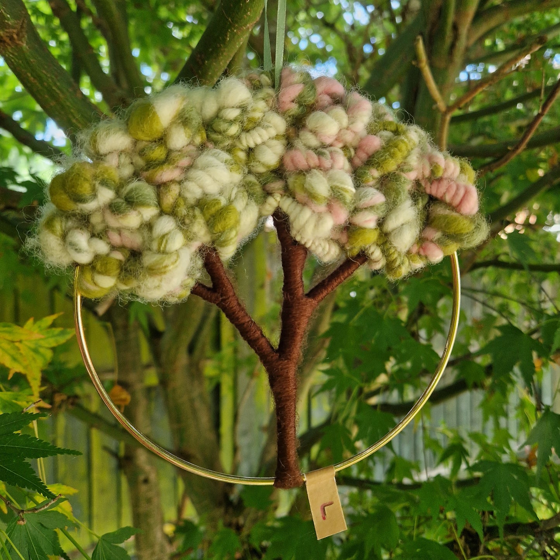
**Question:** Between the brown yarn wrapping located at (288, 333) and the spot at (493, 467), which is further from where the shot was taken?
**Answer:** the spot at (493, 467)

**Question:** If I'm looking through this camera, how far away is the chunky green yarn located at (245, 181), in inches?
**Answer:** 15.2 in

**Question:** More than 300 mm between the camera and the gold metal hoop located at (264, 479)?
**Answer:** yes

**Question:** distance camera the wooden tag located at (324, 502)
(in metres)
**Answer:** 0.426 m

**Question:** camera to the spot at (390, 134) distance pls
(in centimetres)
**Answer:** 39.6 cm

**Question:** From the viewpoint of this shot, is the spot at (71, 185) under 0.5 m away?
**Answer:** yes

